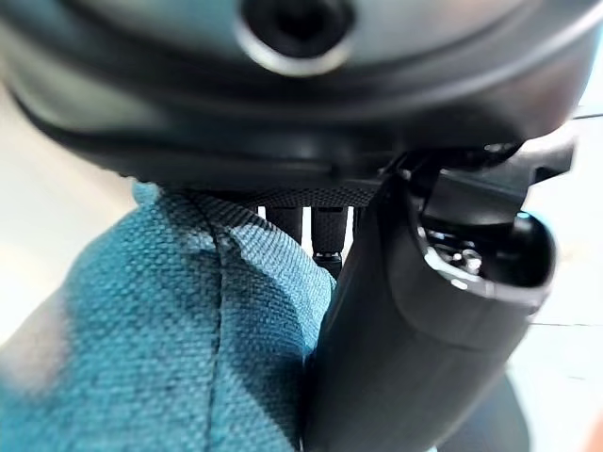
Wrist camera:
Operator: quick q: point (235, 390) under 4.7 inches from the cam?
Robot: Yep.
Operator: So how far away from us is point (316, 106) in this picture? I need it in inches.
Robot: Close to 2.0 inches.
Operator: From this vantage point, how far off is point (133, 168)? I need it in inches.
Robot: The camera is 2.5 inches from point (133, 168).
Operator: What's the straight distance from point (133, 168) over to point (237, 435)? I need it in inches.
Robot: It's about 2.5 inches.
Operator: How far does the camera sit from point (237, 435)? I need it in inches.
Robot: Approximately 2.5 inches.
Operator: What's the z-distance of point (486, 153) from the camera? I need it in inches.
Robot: It's 2.5 inches away.
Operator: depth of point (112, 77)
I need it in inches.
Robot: Maybe 1.9 inches.
